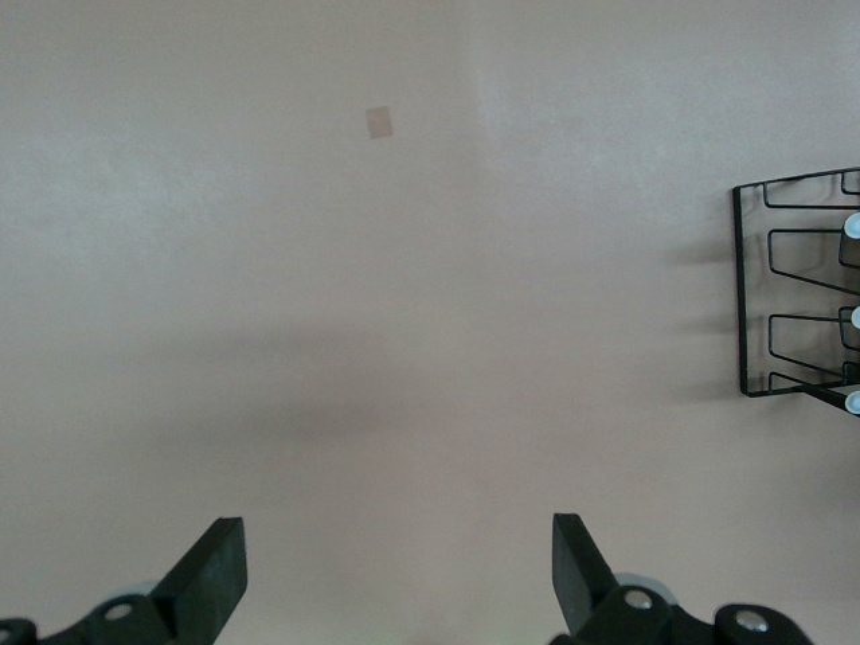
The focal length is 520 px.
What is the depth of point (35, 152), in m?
0.553
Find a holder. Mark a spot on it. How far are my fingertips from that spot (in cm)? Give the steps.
Where the fingertips would meet: at (401, 525), depth ~ 16.4 cm
Holder: at (794, 324), depth ~ 55.2 cm
Forward = object depth - fingertip depth = 55.2 - 16.4 = 38.8 cm
Right of the fingertips ~ 39.6 cm
Down from the fingertips ~ -6.6 cm
Distance = sqrt(forward**2 + right**2 + down**2) = sqrt(38.8**2 + 39.6**2 + (-6.6)**2) = 55.8 cm
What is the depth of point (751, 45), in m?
0.503
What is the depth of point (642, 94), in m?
0.516
